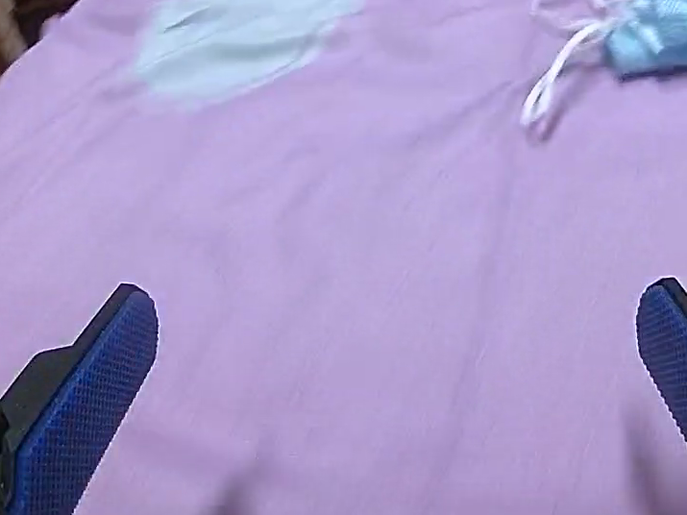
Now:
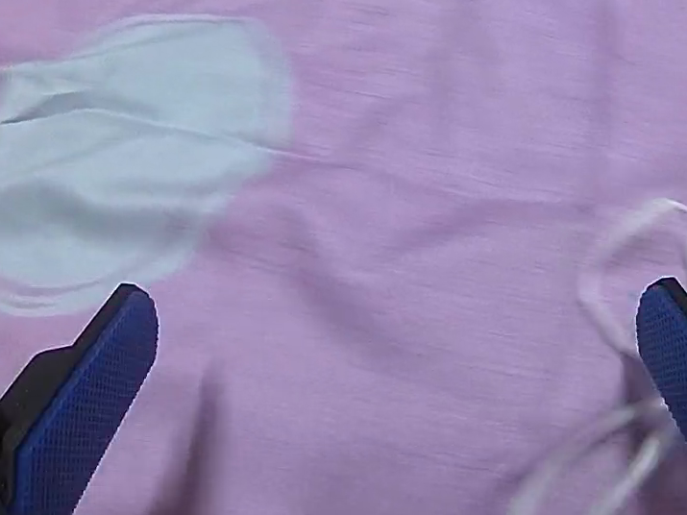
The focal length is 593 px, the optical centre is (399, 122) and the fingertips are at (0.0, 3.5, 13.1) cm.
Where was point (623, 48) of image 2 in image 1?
out of view
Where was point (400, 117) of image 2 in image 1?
out of view
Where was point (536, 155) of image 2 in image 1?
out of view
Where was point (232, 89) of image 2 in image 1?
out of view
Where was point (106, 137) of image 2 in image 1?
[248, 19]
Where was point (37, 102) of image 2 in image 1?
[186, 17]
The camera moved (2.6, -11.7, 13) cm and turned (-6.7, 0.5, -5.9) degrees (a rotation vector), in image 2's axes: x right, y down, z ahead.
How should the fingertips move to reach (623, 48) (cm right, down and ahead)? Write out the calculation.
Same point in image 1: out of view, so can't triangulate
Depth by eye ≈ 20.6 cm
Right of the camera ≈ 8.2 cm
Down from the camera ≈ -2.7 cm
Offset = (right, down, depth) - fingertips = (8.2, -2.7, 20.6) - (0.0, 3.5, 13.1) = (8.2, -6.2, 7.5) cm
Would the fingertips close on that exact spot? no
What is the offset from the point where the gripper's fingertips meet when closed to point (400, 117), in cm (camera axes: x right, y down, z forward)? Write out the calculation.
Same point in image 1: out of view, so can't triangulate
Depth by eye ≈ 19.6 cm
Right of the camera = (x - centre x) · depth / focal length = (400 - 399) · 19.6 / 593 = 0.0 cm
Down from the camera = (y - centre y) · depth / focal length = (117 - 122) · 19.6 / 593 = -0.2 cm
Offset = (right, down, depth) - fingertips = (0.0, -0.2, 19.6) - (0.0, 3.5, 13.1) = (0.0, -3.7, 6.5) cm
Would the fingertips close on that exact spot? no
